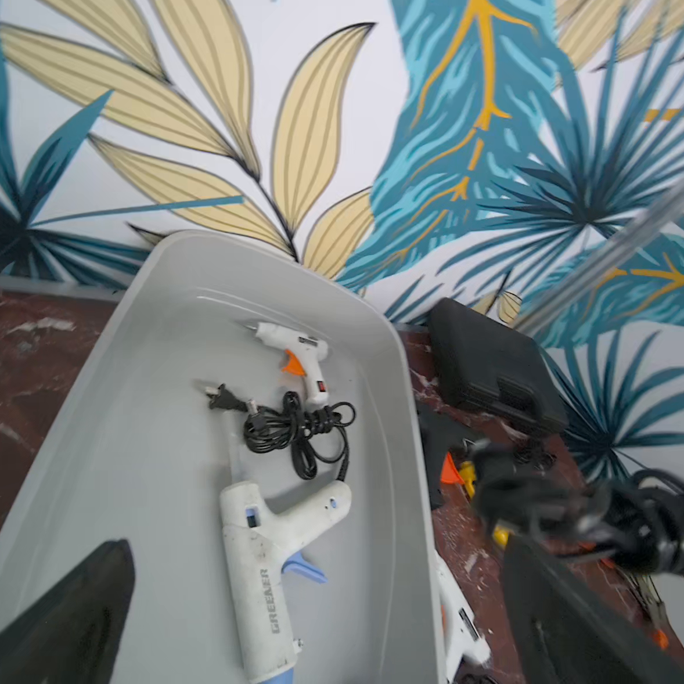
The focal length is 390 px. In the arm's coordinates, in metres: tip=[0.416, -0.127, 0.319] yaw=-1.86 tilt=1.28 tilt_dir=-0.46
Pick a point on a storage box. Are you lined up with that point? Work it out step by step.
Storage box: pixel (135, 470)
Where the gripper would land if lowered straight down: (120, 673)
Gap right in the picture ≈ -0.032 m, ignoring height (the point only appears right of the landing spot because of the viewpoint)
Gap up in the picture ≈ 0.136 m
Picture right, in the arm's axes = (cos(yaw), sin(yaw)) = (cos(-1.86), sin(-1.86)) = (-0.285, -0.958)
Picture up, in the arm's axes = (-sin(yaw), cos(yaw)) = (0.958, -0.285)
Move = gap right · picture right + gap up · picture up = -0.032 · (-0.285, -0.958) + 0.136 · (0.958, -0.285) = (0.139, -0.008) m
Target = tip + move = (0.416, -0.127) + (0.139, -0.008) = (0.555, -0.135) m
Length of the move = √(0.139² + (-0.008)²) = 0.139 m
Lined up (within 0.02 m)? 0.139 ≥ 0.02, so no
